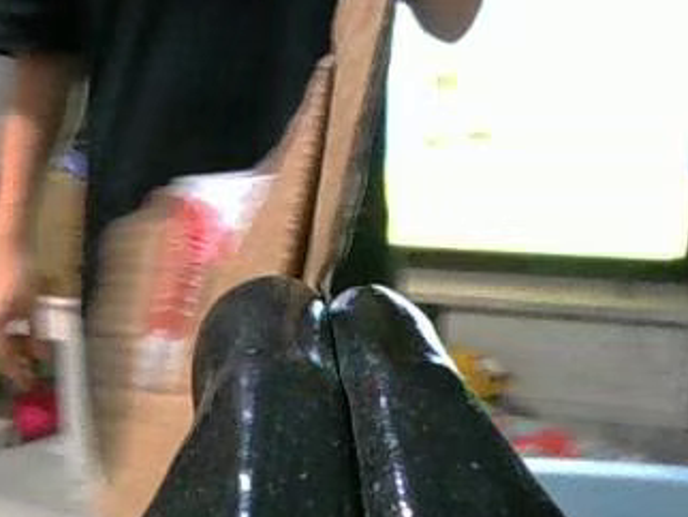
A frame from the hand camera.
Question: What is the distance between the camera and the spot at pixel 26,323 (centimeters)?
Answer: 86.4 centimeters.

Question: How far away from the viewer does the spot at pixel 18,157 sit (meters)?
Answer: 0.864 meters.

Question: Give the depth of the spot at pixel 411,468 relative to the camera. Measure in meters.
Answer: 0.066 meters.

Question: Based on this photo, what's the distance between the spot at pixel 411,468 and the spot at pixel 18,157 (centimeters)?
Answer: 87.5 centimeters.

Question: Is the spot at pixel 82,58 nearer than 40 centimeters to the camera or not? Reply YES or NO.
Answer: NO.

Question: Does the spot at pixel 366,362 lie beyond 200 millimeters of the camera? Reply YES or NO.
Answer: NO.

